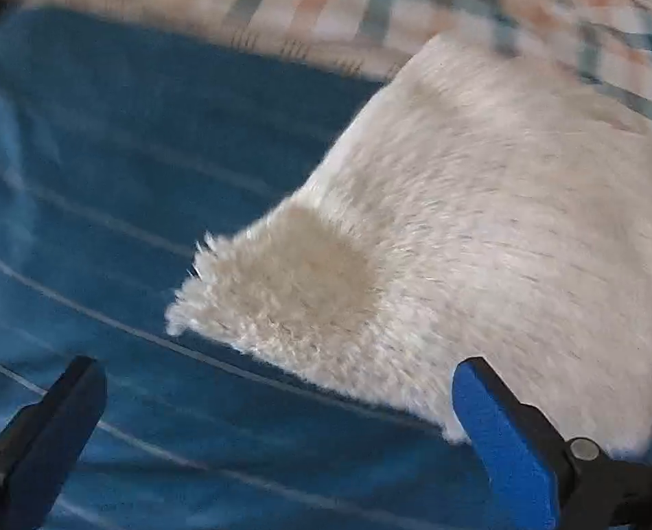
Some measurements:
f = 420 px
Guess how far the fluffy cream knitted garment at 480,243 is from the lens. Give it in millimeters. ~224 mm.
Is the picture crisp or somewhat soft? Somewhat soft and blurry
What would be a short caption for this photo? Gripper reaching toward fluffy fabric
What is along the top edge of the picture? Checked cloth
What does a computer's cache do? It keeps recently or often used data close at hand so it can be fetched faster.
